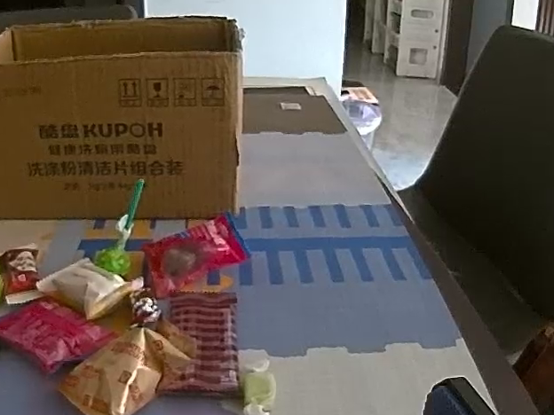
Q1. Within the frame, could more equal-width items be lined up side by side to the left of the cardboard box seen at column 75, row 113 than to its right?
A1. no

Q2. At the same distance, could all of the gold biscuit packet seen at column 114, row 381 be captured in a frame sized to just contain the cardboard box seen at column 75, row 113?
A2. yes

Q3. If the ratio of the length of the gold biscuit packet seen at column 114, row 381 to the length of the cardboard box seen at column 75, row 113 were reported as greater than 1, would that be an error?
A3. yes

